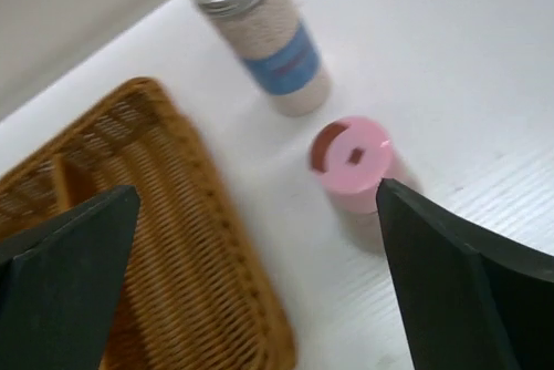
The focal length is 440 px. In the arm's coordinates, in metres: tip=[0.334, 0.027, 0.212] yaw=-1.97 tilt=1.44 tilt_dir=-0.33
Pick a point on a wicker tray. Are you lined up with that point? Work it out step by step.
Wicker tray: at (200, 328)
Spot straight below the gripper: (384, 296)
Gap right in the image ~ -0.139 m
Gap up in the image ~ -0.012 m
Image right, in the arm's axes = (cos(yaw), sin(yaw)) = (cos(-1.97), sin(-1.97)) = (-0.389, -0.921)
Image up, in the arm's axes = (-sin(yaw), cos(yaw)) = (0.921, -0.389)
Move = gap right * image right + gap up * image up = -0.139 * (-0.389, -0.921) + (-0.012) * (0.921, -0.389) = (0.043, 0.133) m
Goal = tip + move = (0.334, 0.027) + (0.043, 0.133) = (0.377, 0.160) m
Distance to move = sqrt(0.043**2 + 0.133**2) = 0.140 m
Lined up (within 0.02 m)? 0.140 >= 0.02, so no
